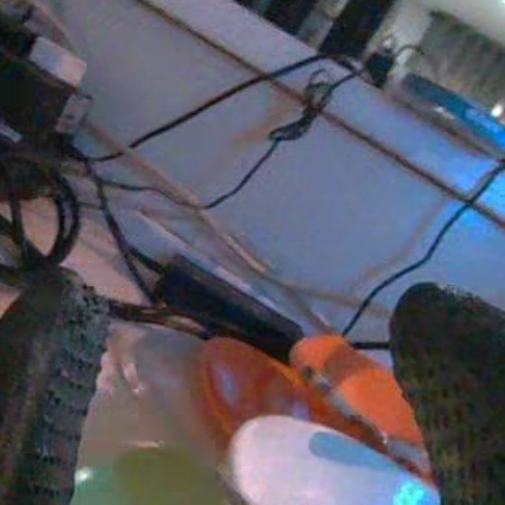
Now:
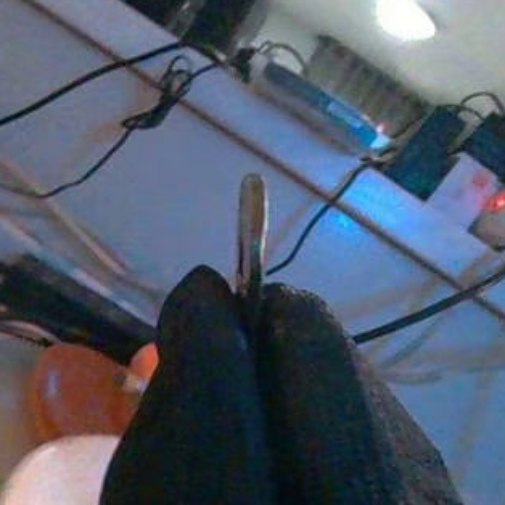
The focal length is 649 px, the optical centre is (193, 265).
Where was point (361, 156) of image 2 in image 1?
[498, 158]
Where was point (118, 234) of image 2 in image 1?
[260, 235]
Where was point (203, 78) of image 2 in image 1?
[341, 88]
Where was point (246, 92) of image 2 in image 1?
[383, 100]
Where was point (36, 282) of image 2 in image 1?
[188, 280]
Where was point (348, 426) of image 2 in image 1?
on the gripper
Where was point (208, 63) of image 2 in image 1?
[346, 74]
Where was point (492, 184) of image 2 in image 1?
out of view
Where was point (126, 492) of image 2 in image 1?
on the gripper
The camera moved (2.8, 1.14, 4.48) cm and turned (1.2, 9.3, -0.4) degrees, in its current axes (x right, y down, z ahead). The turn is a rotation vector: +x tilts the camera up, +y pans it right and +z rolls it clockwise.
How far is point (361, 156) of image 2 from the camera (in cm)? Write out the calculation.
Same point in image 1: (498, 158)
Lens distortion: small
With the camera's turn undone = (498, 158) rotated by (-1.2, -9.3, 0.4) degrees = (377, 179)
Disparity in y = 179 - 156 = 23 px
Pixels from centre = 179 - 265 = -86 px
Depth = (focal length * move down - pixels from centre * move ahead) / disparity = (649 * 1.14 - (-86) * 4.48) / 23 = (739.86 - (-385.28)) / 23 = 1125.14 / 23 = 48.9 cm
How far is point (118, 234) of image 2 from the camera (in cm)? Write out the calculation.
Same point in image 1: (260, 235)
Lens distortion: small
With the camera's turn undone = (260, 235) rotated by (-1.2, -9.3, 0.4) degrees = (155, 249)
Disparity in x = 155 - 118 = 37 px
Pixels from centre = 155 - 193 = -38 px
Depth = (focal length * move right - pixels from centre * move ahead) / disparity = (649 * 2.8 - (-38) * 4.48) / 37 = (1817.2 - (-170.24)) / 37 = 1987.44 / 37 = 53.7 cm
